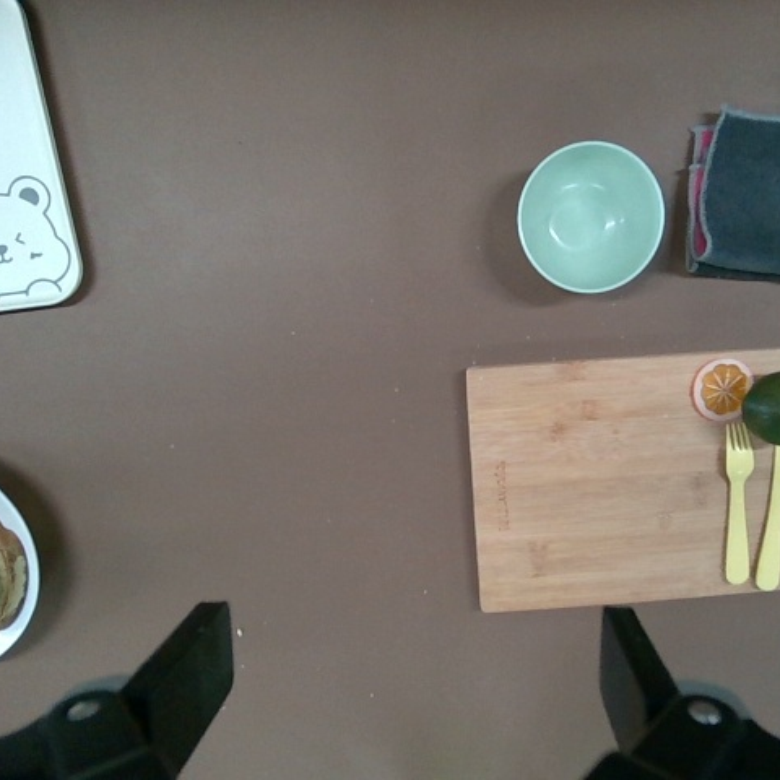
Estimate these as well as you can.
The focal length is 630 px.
Report the depth value at the wooden cutting board seen at 598,478. Round it. Tell me briefly.
Answer: Estimated at 23 inches.
Could you tell me how far to the left or right the wooden cutting board seen at 598,478 is from the fingers? Round it. Tell me briefly.
Answer: Should be 6 inches to the right.
